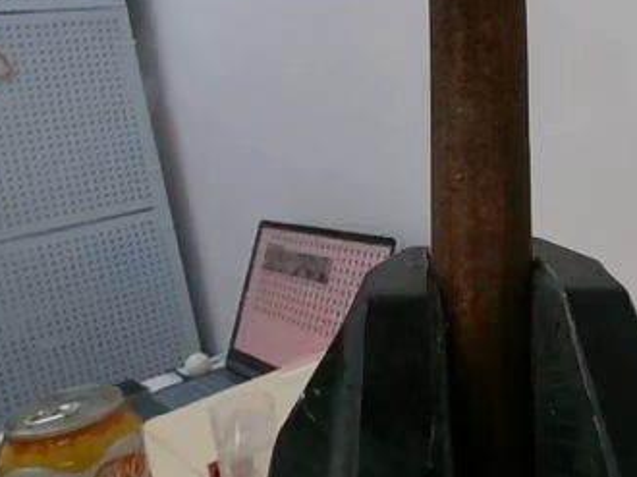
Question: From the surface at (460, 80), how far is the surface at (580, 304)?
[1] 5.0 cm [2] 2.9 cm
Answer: 2

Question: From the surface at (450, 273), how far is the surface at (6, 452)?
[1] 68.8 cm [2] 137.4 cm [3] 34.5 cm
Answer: 3

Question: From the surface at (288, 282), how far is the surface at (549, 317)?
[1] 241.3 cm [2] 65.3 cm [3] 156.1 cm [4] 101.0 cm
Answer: 4

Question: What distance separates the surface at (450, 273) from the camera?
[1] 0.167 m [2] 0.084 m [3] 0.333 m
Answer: 2

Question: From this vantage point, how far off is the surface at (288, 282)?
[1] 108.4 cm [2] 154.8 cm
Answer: 1

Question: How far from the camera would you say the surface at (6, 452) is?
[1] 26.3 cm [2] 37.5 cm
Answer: 2

